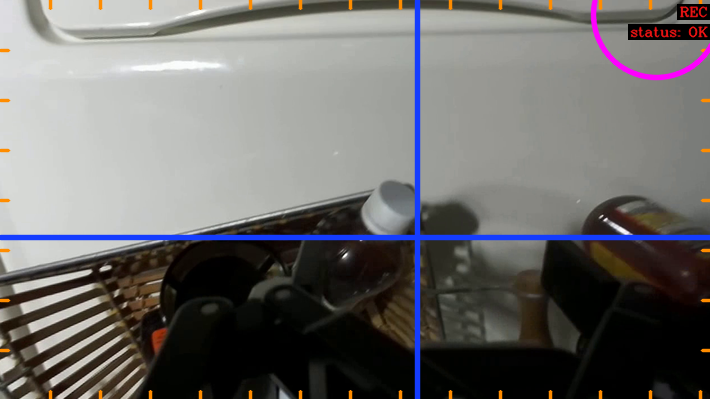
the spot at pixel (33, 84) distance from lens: 34.6 cm.
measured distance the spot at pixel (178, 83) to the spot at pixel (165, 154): 6.2 cm.
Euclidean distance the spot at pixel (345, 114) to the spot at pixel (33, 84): 26.0 cm.
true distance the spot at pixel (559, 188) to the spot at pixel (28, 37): 46.5 cm.
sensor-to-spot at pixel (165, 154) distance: 36.2 cm.
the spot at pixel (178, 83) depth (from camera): 34.5 cm.
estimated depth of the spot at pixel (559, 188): 37.2 cm.
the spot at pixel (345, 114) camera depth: 35.3 cm.
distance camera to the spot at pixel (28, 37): 33.6 cm.
